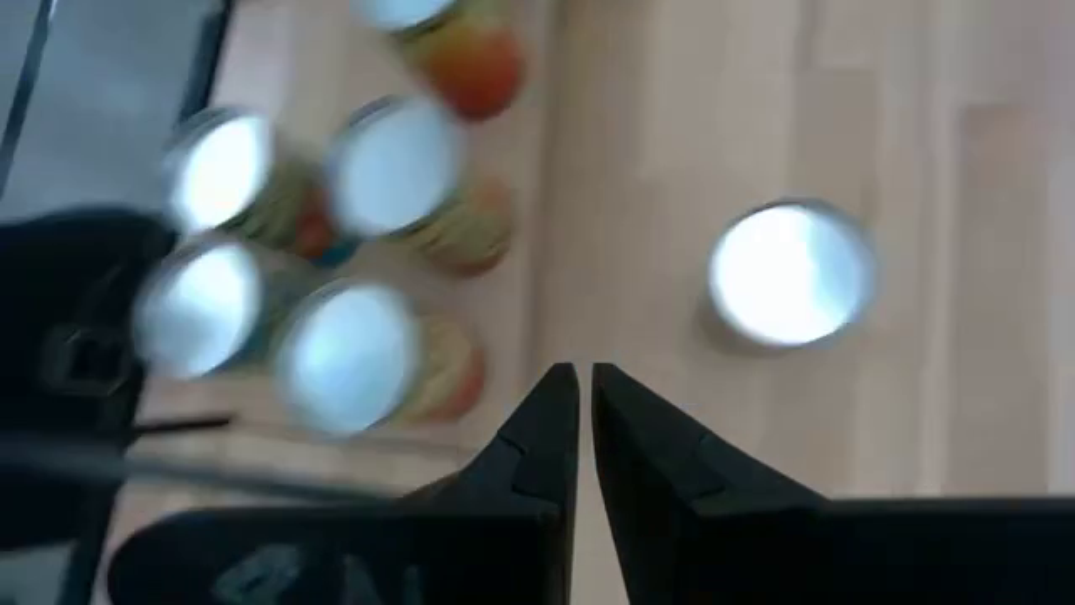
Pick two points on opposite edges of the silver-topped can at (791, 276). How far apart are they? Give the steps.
Real span ≈ 6.2 cm
Edge pixels: (766, 207), (815, 339)
Span in pixels = sqrt((815 - 766)^2 + (339 - 207)^2) = 141 px
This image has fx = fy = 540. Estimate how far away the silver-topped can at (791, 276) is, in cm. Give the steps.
Distance from the camera = focal length * real span / span in pixels = 540 * 6.2 / 141 = 23.7 cm
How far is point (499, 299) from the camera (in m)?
0.325
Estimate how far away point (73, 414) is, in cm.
44.9
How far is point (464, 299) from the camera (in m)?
0.331
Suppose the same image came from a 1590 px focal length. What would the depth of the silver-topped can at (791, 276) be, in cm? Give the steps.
Distance from the camera = focal length * real span / span in pixels = 1590 * 6.2 / 141 = 69.9 cm
